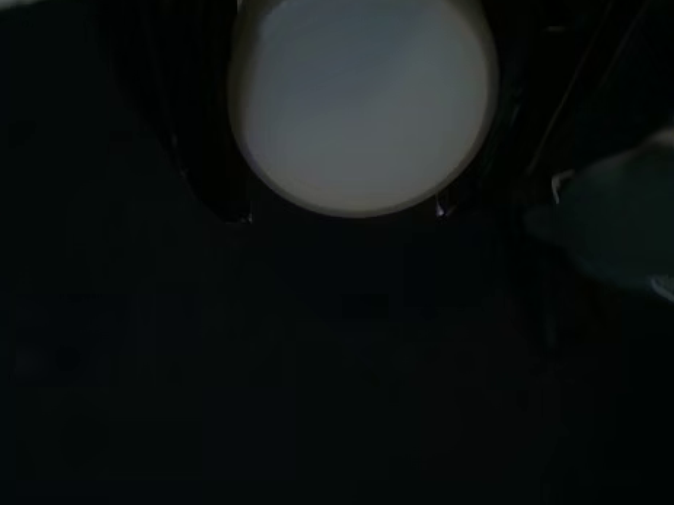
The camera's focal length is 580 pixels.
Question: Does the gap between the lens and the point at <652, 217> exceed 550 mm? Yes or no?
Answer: no

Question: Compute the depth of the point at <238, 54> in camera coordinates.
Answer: around 76 mm

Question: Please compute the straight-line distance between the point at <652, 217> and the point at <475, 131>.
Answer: around 237 mm

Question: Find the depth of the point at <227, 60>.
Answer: around 78 mm

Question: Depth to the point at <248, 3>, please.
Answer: around 77 mm

